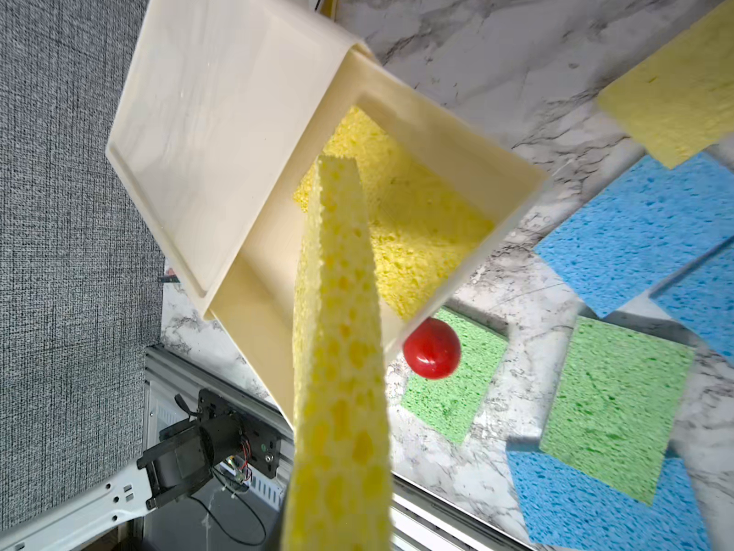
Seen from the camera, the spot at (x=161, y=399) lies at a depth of 0.62 m.
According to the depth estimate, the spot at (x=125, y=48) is 0.54 m from the camera.
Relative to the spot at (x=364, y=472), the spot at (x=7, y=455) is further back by 0.40 m.
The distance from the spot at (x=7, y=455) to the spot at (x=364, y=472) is 0.78 m.
